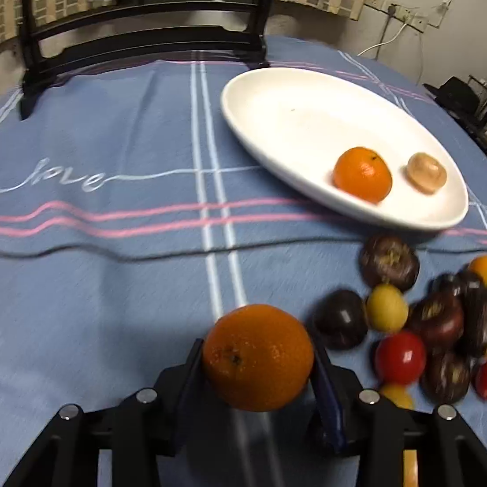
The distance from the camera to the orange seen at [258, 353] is 9 cm.
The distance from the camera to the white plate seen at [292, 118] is 24 cm.
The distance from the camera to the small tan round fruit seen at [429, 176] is 20 cm.
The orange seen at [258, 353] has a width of 4 cm.
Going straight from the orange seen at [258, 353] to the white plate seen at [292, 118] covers 24 cm.
